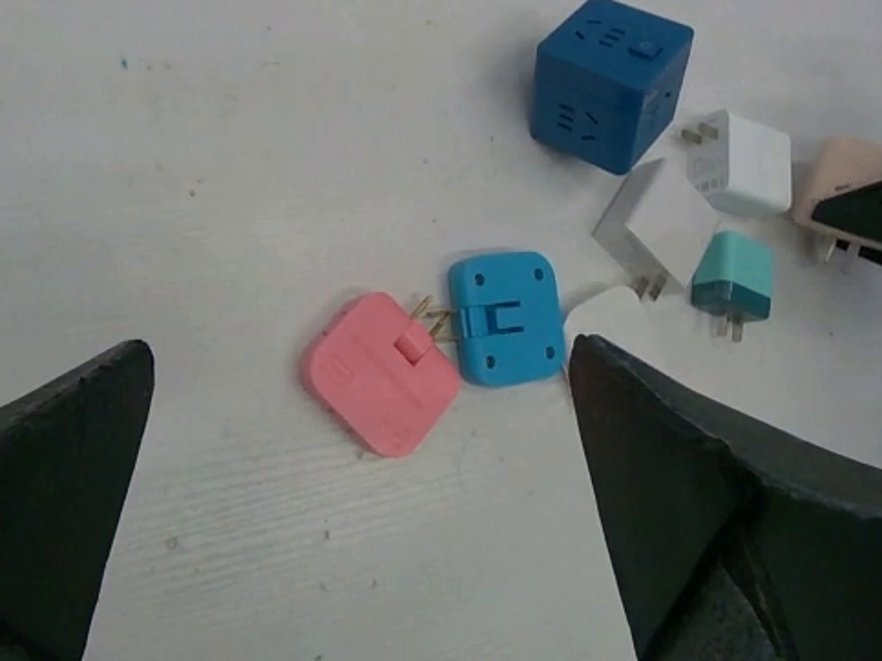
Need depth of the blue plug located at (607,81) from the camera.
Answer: The blue plug located at (607,81) sits about 0.335 m away.
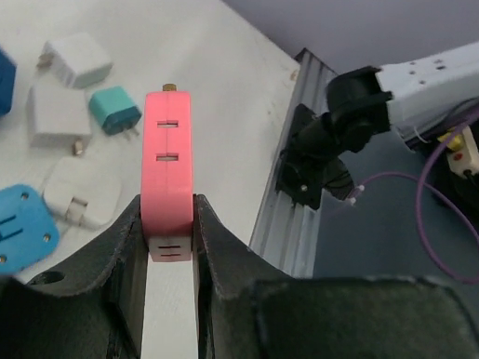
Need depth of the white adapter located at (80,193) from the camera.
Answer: The white adapter located at (80,193) sits about 0.326 m away.
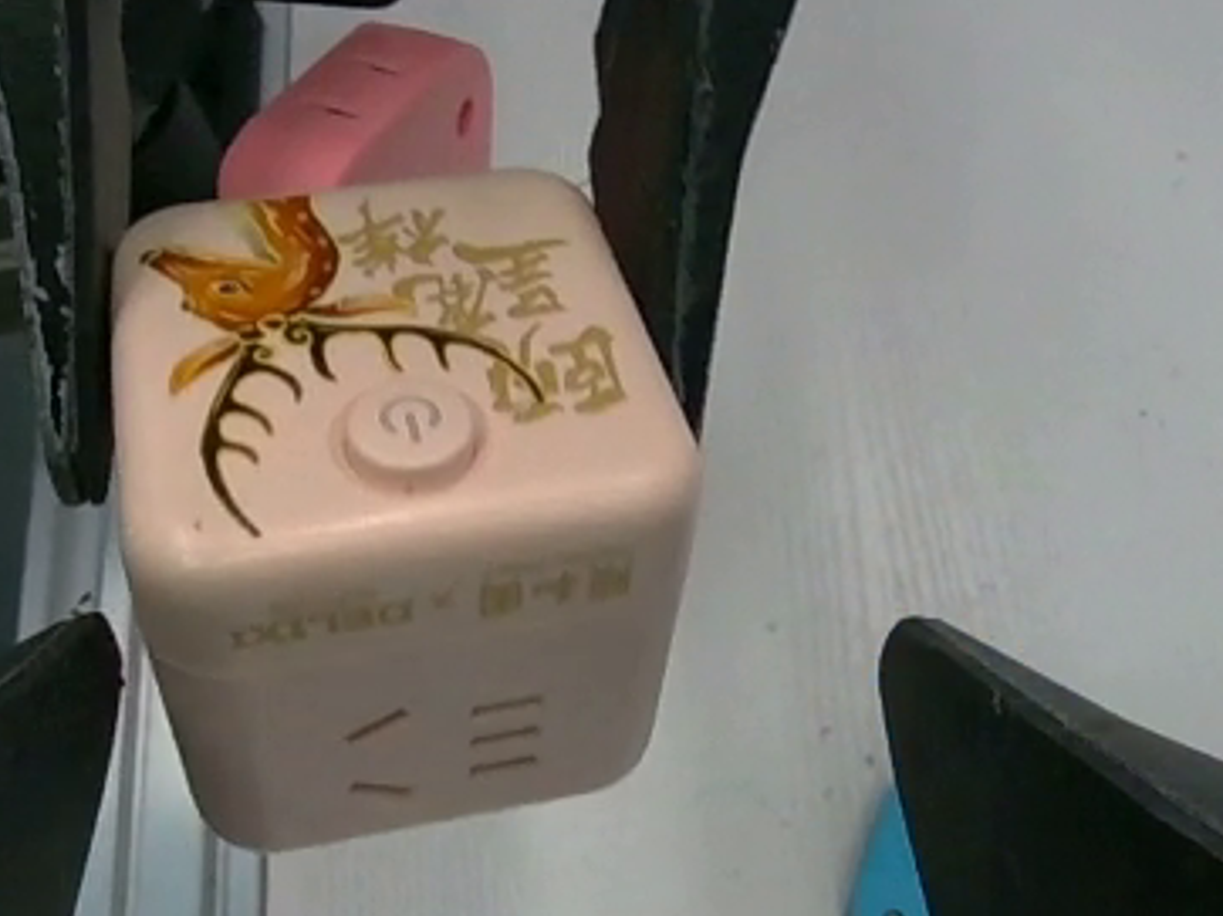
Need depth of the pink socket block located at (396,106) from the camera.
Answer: The pink socket block located at (396,106) sits about 0.178 m away.
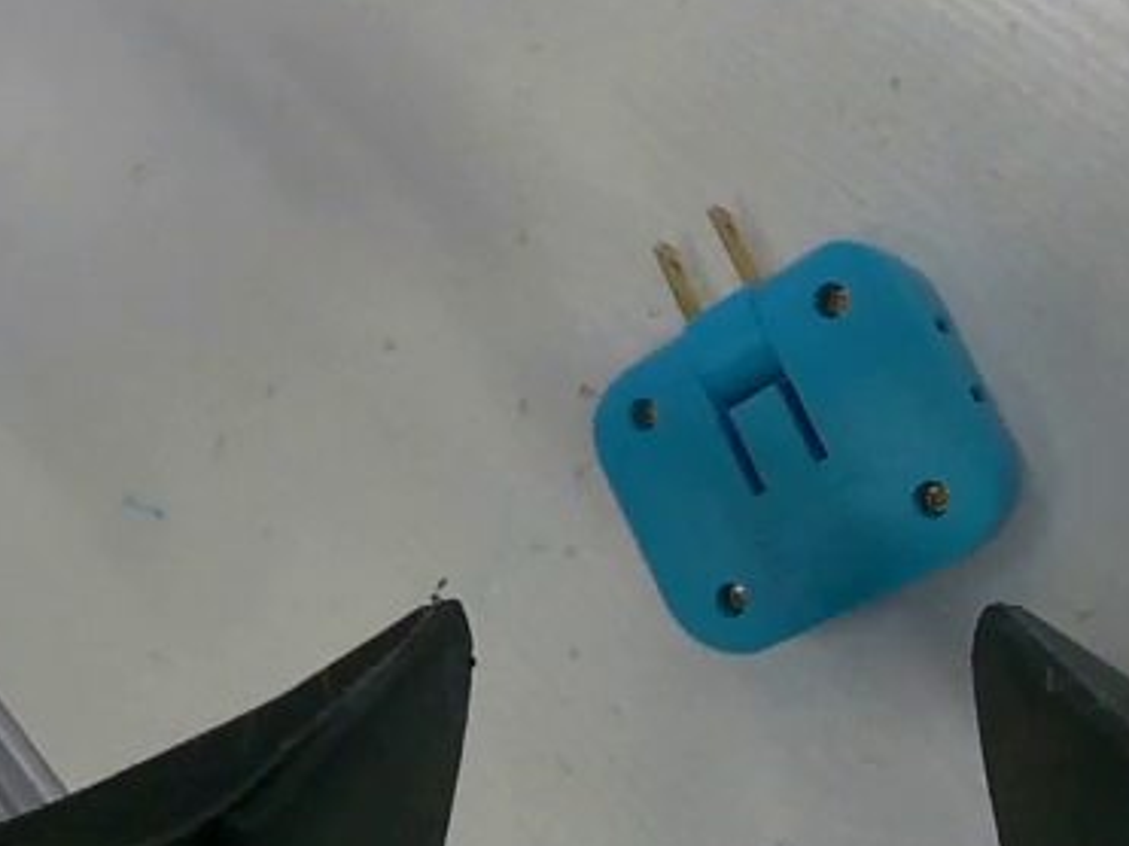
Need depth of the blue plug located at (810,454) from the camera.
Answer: The blue plug located at (810,454) sits about 0.197 m away.
